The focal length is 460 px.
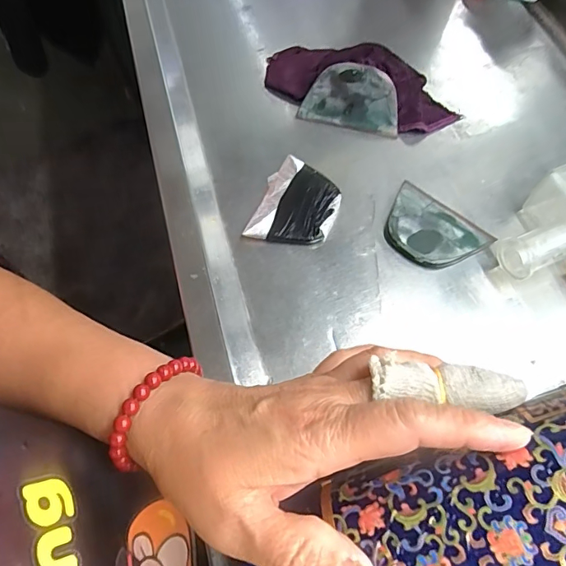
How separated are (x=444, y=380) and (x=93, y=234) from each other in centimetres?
111.0

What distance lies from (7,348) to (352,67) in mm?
350

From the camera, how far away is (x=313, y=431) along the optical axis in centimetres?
18.1

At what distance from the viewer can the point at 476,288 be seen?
35.0cm

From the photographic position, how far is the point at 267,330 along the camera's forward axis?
1.086ft

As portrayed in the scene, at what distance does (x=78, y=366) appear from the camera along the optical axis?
230mm

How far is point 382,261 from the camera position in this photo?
35.7cm

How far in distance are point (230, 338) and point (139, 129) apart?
37.02 inches

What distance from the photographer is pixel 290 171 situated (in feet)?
1.270

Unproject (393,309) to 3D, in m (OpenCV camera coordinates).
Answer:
(0.081, 0.020, 0.339)

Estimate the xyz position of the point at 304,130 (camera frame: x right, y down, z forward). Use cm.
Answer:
(2.0, -13.8, 41.9)

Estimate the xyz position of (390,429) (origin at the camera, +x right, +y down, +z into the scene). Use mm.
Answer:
(40, 55, 174)

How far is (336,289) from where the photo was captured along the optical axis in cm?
34.6

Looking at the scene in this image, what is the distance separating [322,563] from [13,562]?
0.107 metres

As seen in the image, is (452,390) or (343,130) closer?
(452,390)

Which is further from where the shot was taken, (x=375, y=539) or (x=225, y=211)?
(x=225, y=211)

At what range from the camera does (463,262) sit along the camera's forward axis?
1.160 feet

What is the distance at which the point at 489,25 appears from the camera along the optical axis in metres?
0.505

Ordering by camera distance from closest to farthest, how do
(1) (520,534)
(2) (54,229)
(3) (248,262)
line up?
1. (1) (520,534)
2. (3) (248,262)
3. (2) (54,229)

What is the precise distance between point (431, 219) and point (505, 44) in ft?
0.847

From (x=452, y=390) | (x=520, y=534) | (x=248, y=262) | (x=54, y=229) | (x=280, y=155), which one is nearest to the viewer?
(x=520, y=534)

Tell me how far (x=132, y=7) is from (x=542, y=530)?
67.2 centimetres

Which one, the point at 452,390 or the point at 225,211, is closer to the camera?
the point at 452,390
